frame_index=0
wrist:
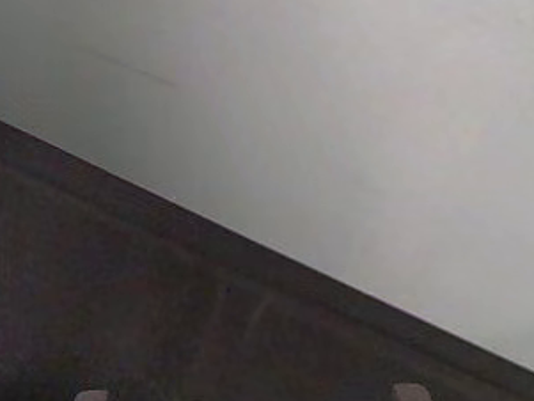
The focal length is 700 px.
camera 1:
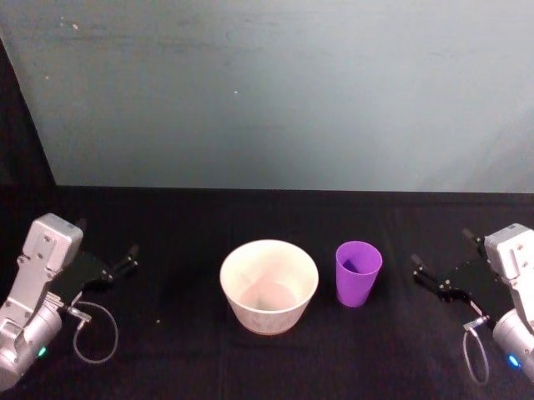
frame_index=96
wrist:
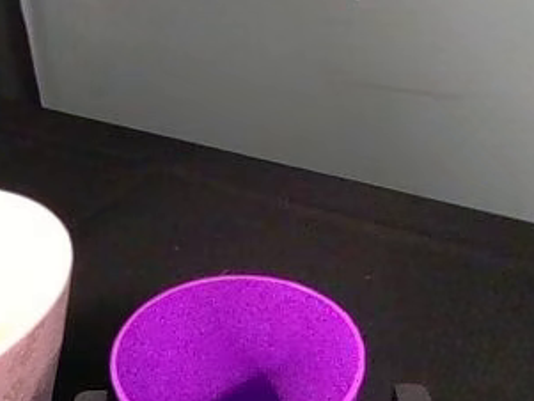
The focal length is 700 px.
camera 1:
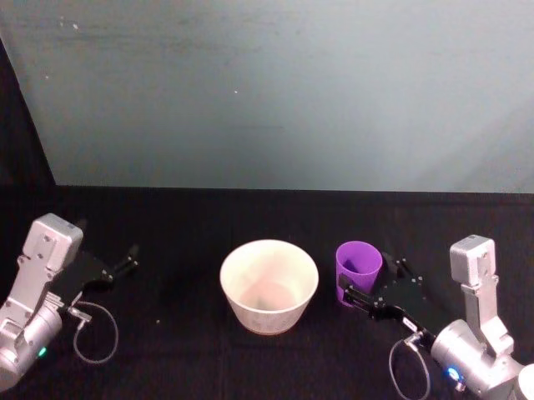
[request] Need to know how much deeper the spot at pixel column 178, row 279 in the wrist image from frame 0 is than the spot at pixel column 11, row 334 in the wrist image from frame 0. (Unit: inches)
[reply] 2.9
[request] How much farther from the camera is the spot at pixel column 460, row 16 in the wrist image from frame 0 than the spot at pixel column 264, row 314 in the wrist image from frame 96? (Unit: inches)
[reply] 16.6
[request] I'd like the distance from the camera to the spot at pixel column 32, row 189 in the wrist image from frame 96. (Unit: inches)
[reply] 16.9
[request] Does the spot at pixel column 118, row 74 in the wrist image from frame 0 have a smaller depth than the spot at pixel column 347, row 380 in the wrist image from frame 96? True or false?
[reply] false
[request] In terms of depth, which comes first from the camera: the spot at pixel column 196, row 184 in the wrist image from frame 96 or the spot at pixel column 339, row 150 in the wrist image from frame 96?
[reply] spot at pixel column 196, row 184 in the wrist image from frame 96
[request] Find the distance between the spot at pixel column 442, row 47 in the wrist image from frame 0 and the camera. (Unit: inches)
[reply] 25.4
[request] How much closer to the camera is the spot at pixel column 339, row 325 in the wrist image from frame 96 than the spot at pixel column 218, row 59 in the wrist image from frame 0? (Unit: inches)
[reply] 20.0
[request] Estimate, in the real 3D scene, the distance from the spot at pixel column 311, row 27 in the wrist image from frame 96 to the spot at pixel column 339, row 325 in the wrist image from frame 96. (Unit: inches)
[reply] 22.7
